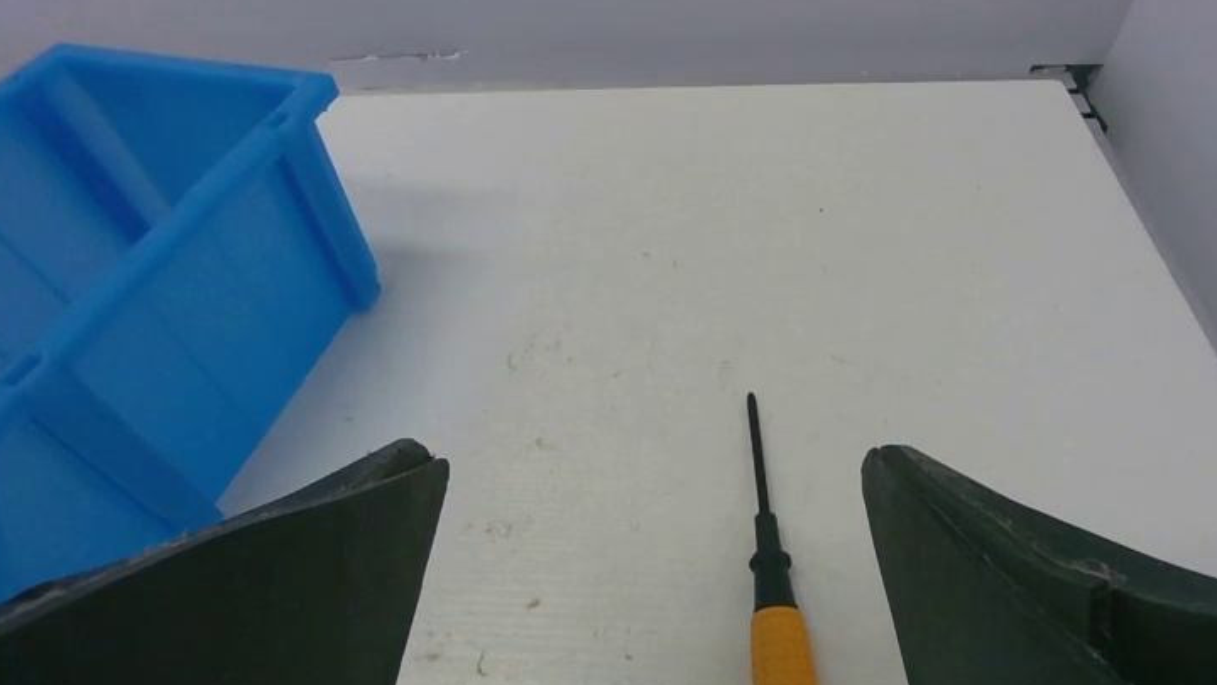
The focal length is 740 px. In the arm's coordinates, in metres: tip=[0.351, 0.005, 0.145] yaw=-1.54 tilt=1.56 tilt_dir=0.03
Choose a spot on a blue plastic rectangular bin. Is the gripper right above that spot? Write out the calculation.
Blue plastic rectangular bin: at (141, 301)
Spot straight below the gripper: (674, 681)
Gap right in the picture ≈ -0.183 m
Gap up in the picture ≈ 0.098 m
Picture right, in the arm's axes = (cos(yaw), sin(yaw)) = (cos(-1.54), sin(-1.54)) = (0.031, -1.000)
Picture up, in the arm's axes = (-sin(yaw), cos(yaw)) = (1.000, 0.031)
Move = gap right × picture right + gap up × picture up = -0.183 × (0.031, -1.000) + 0.098 × (1.000, 0.031) = (0.092, 0.186) m
Target = tip + move = (0.351, 0.005) + (0.092, 0.186) = (0.443, 0.191) m
Length of the move = √(0.092² + 0.186²) = 0.208 m
Lined up (within 0.02 m)? 0.208 ≥ 0.02, so no
